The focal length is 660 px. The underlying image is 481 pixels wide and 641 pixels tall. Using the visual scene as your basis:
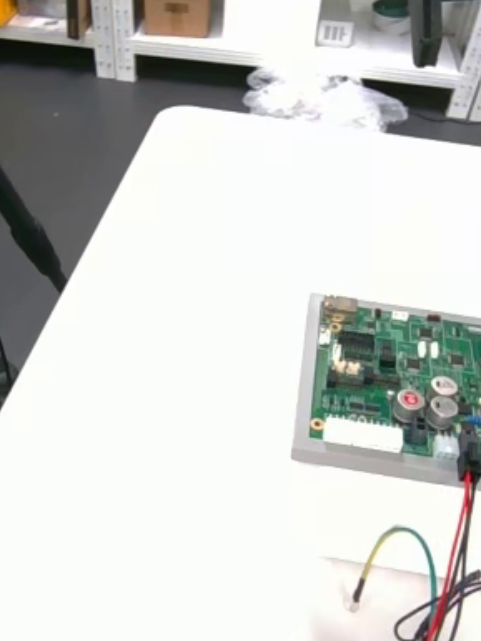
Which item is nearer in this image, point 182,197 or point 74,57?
point 182,197

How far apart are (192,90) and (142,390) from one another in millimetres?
2122

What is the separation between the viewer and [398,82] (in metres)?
2.531

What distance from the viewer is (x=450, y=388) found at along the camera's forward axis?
0.461m

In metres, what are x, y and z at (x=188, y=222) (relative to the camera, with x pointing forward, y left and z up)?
(0.854, 0.067, 0.125)

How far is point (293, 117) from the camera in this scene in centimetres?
224.4

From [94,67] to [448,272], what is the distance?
223.7cm

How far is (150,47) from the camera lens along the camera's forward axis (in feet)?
8.182

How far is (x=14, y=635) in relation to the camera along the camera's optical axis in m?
0.464

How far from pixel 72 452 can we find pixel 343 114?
194.9 centimetres

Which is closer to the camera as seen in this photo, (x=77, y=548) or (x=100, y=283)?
(x=77, y=548)

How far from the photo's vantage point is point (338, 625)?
48.2 cm

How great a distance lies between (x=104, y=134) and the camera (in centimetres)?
224.5

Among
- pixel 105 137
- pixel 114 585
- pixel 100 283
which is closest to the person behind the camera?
pixel 114 585

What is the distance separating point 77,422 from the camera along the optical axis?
61.3 cm

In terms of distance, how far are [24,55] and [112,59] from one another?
40.9 cm

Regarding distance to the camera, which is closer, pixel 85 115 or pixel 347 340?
pixel 347 340

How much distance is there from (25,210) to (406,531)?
794 mm

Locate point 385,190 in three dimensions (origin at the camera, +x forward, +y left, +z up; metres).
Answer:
(0.937, -0.203, 0.181)

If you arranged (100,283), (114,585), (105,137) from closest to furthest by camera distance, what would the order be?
(114,585)
(100,283)
(105,137)

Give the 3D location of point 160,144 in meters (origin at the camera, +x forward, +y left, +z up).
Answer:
(1.006, 0.120, 0.264)

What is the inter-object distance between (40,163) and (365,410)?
1858 mm

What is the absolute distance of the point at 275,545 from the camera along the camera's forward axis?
0.528m
